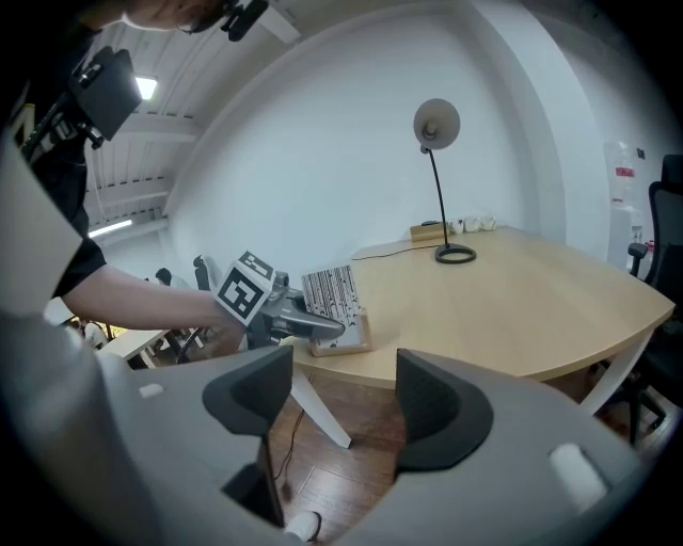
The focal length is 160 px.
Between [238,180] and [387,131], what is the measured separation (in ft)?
4.897

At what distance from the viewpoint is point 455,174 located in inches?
29.77

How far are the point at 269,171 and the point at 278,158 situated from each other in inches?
5.67

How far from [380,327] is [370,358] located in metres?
0.071

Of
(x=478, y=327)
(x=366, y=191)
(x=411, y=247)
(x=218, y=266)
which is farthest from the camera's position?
(x=218, y=266)

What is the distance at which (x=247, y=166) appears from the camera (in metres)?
1.285

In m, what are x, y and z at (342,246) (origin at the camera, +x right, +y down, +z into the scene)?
(-0.006, -0.196, 1.229)

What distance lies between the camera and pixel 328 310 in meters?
0.262

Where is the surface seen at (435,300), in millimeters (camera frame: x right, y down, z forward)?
(194, 58, 309)

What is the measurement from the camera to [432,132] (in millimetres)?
349

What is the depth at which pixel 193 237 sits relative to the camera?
7.390 feet

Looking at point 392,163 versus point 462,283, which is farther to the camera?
point 392,163

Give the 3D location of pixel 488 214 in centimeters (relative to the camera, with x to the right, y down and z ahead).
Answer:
(85.9, -34.1, 73.7)

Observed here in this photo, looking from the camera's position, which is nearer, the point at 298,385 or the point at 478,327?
the point at 478,327

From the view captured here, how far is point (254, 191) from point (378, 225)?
1.225m

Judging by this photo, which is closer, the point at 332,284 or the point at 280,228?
the point at 332,284

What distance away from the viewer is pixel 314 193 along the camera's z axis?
1148mm

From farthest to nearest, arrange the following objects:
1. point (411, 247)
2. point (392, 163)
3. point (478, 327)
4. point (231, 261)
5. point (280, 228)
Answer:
point (231, 261)
point (280, 228)
point (392, 163)
point (411, 247)
point (478, 327)

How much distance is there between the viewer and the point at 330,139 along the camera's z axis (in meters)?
0.941

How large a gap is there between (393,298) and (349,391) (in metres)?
0.839

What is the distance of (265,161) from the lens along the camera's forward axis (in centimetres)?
119.3

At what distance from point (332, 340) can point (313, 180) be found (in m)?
1.191

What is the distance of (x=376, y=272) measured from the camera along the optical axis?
22.47 inches
